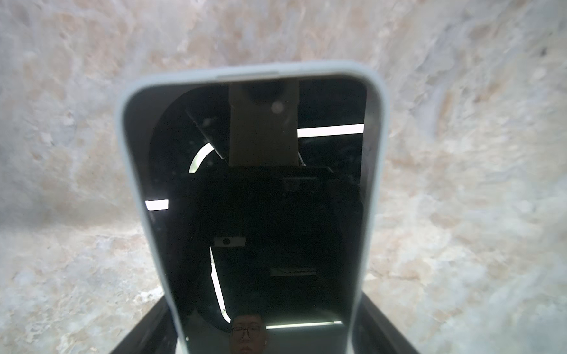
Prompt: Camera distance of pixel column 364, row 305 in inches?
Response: 3.2 in.

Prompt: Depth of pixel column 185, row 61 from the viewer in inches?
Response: 3.8 in.

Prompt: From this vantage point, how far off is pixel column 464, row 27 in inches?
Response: 4.1 in.

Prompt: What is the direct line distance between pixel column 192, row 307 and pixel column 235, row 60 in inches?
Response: 4.0 in.

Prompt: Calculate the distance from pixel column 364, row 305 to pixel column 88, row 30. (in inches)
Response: 6.3 in.

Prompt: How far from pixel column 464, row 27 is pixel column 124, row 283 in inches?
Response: 8.6 in.

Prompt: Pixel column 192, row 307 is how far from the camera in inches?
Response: 3.2 in.

